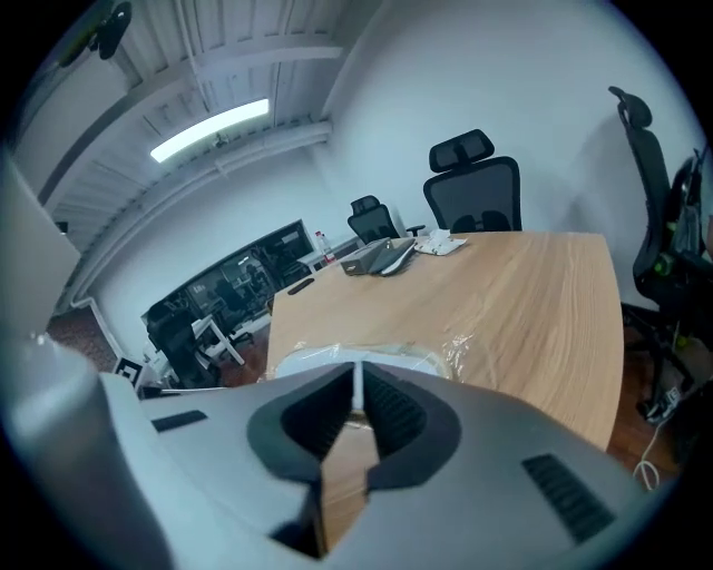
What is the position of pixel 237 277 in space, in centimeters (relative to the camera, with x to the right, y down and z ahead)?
(-202.6, -9.4, 257.9)

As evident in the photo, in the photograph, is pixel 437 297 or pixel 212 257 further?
pixel 212 257

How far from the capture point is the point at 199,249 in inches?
83.81

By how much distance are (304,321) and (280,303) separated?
0.358m

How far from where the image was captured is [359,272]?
646 millimetres

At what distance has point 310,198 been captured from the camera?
272.7cm

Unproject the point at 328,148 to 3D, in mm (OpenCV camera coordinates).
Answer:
(-450, -2259, 2369)

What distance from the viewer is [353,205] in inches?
69.39

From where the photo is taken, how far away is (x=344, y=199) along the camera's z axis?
2.747 metres

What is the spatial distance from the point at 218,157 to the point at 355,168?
74.12 inches

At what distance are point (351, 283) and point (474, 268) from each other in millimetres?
397

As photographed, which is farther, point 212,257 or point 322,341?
point 212,257

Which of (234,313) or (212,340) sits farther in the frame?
(234,313)

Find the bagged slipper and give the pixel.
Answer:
(309, 356)

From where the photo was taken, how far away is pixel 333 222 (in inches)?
116.80

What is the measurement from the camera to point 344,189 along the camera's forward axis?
8.530 feet

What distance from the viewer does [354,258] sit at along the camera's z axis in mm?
643

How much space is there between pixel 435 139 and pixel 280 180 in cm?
242.6
